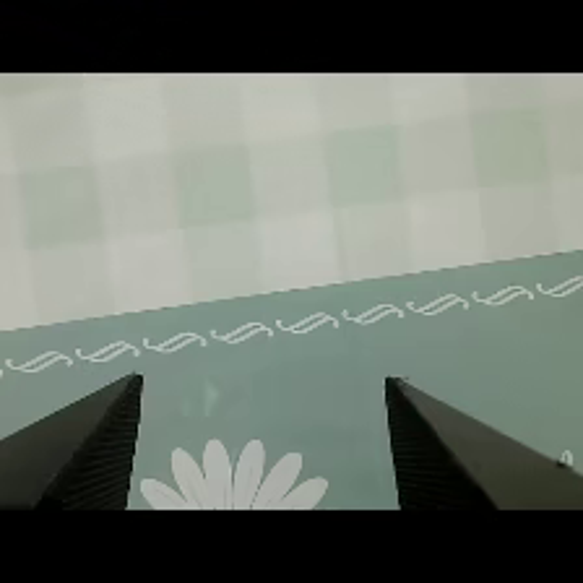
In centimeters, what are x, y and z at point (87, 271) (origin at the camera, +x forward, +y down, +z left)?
(32.1, -1.5, 9.4)

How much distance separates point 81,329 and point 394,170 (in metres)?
0.182

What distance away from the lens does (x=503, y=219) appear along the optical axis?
332 millimetres

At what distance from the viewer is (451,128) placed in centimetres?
32.8

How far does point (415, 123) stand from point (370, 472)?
18.6 centimetres

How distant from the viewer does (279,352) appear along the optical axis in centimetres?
32.7

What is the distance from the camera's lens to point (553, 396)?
0.336 m

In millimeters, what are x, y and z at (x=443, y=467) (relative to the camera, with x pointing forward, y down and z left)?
(92, 24, -25)

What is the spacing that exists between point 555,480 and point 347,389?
9.83 inches

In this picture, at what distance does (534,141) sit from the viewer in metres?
0.331

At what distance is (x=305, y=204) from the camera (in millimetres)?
326

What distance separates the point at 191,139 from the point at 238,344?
0.109m

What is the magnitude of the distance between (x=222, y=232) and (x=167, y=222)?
0.029 m

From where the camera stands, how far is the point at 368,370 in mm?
330

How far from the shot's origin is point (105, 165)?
319 millimetres

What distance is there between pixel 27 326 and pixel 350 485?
187 mm

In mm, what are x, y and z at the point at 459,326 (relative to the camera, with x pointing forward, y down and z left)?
(332, 13, -100)

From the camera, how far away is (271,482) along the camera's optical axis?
329 mm

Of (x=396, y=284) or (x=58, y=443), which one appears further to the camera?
(x=396, y=284)

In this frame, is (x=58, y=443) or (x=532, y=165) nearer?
(x=58, y=443)
